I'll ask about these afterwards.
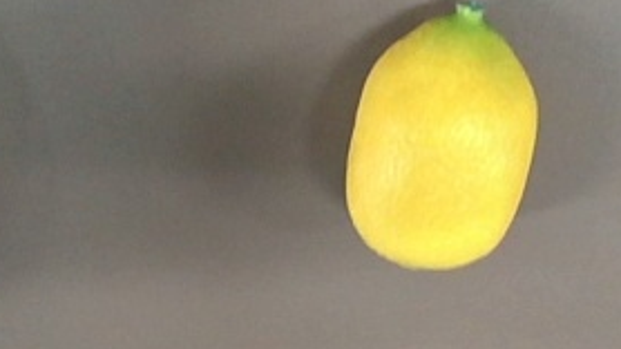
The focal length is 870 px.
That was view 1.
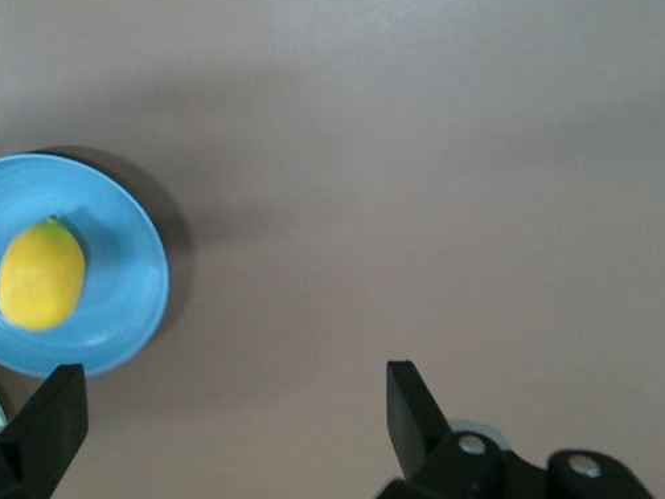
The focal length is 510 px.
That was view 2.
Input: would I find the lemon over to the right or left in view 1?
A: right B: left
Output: A: right
